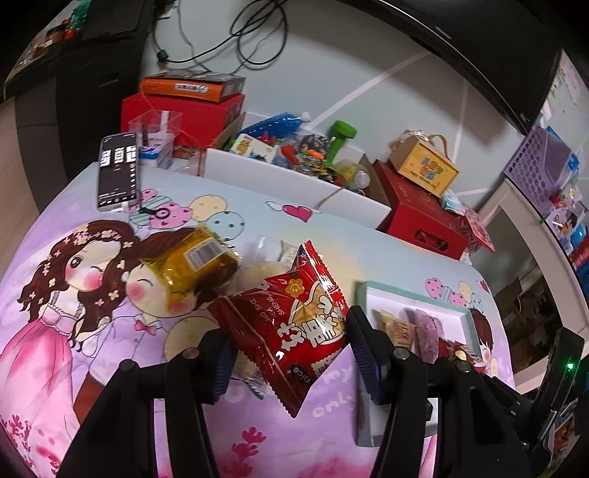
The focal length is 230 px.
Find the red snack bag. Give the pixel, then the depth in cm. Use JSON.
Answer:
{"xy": [295, 324], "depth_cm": 9.8}

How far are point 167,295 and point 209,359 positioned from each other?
0.19 metres

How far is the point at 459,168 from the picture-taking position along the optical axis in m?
0.65

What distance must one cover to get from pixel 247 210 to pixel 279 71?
47.5cm

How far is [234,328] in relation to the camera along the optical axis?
8.9cm

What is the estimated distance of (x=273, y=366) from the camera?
9.0cm

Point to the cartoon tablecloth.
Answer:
[74, 294]

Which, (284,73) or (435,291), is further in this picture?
(284,73)

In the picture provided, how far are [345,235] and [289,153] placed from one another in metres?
0.28

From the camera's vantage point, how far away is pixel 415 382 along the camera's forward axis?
0.182 ft

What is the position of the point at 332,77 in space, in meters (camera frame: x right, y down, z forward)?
(0.114, -0.507, 0.500)

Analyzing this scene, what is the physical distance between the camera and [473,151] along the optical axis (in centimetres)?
58.1

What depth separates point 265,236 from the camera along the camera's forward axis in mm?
332

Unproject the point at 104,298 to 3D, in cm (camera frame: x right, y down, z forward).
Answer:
(-21.8, 5.3, 18.9)

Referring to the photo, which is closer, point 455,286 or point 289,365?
point 289,365

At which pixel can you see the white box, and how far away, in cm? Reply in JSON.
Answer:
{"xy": [295, 184], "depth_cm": 43.1}

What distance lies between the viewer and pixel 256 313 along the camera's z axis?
0.312 ft

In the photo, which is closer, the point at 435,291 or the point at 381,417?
the point at 381,417

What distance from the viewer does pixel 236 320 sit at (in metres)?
0.09

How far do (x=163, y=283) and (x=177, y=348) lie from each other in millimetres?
79

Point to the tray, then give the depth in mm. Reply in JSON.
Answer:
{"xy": [405, 294], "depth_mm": 334}
